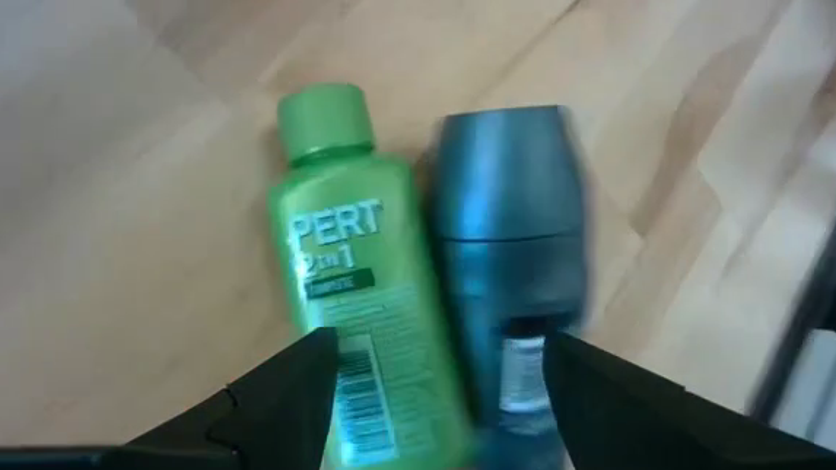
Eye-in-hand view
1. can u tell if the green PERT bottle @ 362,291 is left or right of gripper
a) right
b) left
b) left
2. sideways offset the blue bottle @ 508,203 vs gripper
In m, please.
Right 0.019 meters.
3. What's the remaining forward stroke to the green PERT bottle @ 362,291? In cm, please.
1.1 centimeters.
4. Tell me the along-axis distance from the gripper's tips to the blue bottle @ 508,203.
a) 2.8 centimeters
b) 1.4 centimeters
a) 2.8 centimeters
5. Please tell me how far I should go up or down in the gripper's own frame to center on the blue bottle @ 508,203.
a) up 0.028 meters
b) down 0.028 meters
a) up 0.028 meters
